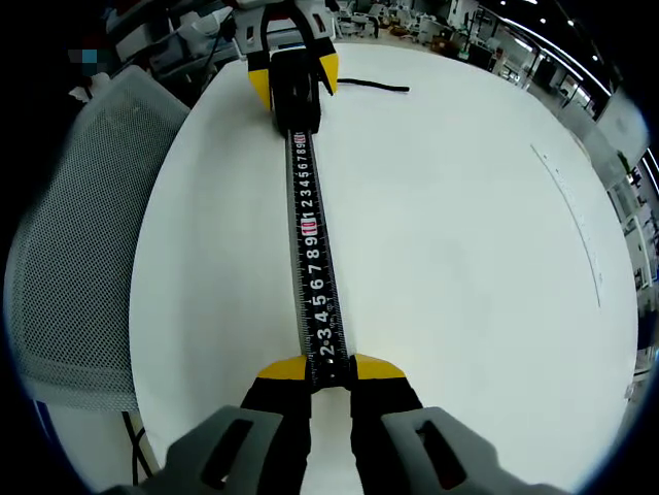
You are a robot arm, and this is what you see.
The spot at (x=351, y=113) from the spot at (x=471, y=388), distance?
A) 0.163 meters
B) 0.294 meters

B

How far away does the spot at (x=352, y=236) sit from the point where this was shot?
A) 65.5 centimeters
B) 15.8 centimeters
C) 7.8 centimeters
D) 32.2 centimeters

B

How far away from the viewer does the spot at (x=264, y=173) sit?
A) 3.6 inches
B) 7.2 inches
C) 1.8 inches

B

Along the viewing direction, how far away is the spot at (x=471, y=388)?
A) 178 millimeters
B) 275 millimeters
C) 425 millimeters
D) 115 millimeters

D

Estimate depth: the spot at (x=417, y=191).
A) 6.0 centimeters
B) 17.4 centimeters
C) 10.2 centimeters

B

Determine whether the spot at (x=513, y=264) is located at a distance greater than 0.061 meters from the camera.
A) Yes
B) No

A

